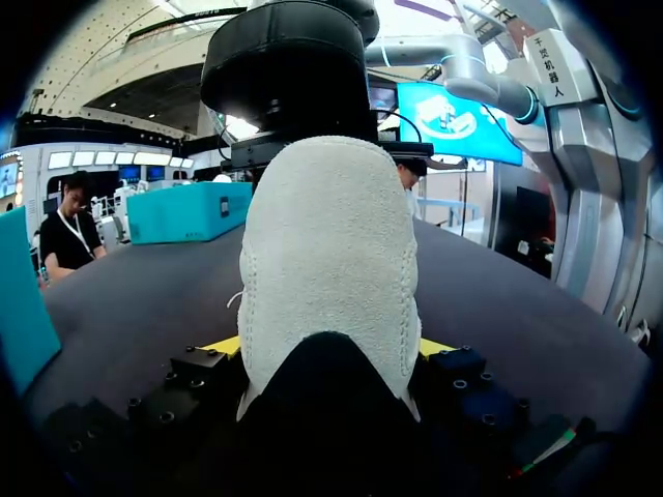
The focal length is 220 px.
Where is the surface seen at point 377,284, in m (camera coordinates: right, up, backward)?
(0.016, -0.010, -0.070)

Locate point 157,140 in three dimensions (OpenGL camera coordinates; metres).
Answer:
(-4.849, 3.200, -4.116)

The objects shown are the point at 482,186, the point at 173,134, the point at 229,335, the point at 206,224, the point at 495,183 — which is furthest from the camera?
the point at 173,134

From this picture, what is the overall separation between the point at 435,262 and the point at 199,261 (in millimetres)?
393

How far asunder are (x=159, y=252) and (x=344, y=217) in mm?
488

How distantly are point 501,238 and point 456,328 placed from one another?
1.920m

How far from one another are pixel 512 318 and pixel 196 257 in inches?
18.58

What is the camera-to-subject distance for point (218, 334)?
154 mm

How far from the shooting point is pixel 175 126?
4264mm

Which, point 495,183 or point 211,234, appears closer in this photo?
point 211,234

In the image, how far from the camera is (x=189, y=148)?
15.521ft

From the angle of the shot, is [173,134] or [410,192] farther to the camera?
[173,134]

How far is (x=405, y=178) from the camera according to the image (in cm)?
140.0

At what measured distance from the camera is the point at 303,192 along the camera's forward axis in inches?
2.76

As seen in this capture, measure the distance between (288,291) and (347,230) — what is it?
2.8 centimetres

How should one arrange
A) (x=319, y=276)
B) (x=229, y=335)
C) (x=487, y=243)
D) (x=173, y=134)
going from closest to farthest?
1. (x=319, y=276)
2. (x=229, y=335)
3. (x=487, y=243)
4. (x=173, y=134)

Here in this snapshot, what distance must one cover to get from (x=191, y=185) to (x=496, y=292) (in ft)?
1.973

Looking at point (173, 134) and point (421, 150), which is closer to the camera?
point (421, 150)

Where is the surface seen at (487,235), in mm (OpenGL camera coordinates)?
(1385, 159, -1564)

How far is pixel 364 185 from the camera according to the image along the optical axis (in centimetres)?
7.1

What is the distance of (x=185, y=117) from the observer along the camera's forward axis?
165.84 inches

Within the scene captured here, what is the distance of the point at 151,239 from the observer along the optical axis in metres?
0.442

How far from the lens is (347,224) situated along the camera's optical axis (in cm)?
7.0
